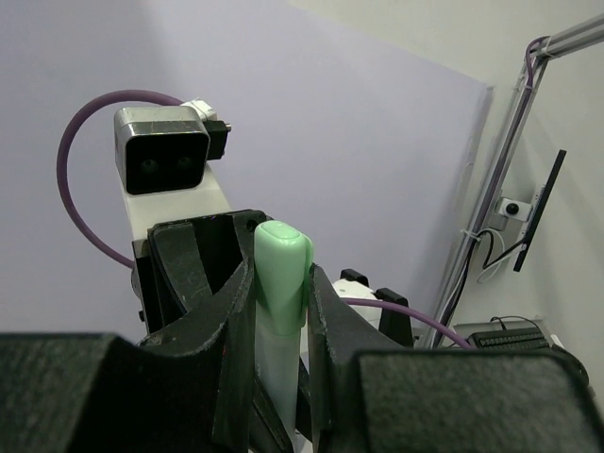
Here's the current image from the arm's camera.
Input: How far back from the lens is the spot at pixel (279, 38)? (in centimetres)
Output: 67.9 cm
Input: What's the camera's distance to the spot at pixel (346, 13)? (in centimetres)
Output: 70.2 cm
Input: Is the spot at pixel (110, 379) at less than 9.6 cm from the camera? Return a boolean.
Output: True
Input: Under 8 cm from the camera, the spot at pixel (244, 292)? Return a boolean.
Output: False
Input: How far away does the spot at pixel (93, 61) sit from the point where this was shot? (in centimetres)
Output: 65.4 cm
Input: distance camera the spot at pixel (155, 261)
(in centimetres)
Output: 18.0 cm
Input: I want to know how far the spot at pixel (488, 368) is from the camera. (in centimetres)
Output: 3.4 cm
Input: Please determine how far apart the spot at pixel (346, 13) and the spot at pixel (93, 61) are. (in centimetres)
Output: 47.5 cm
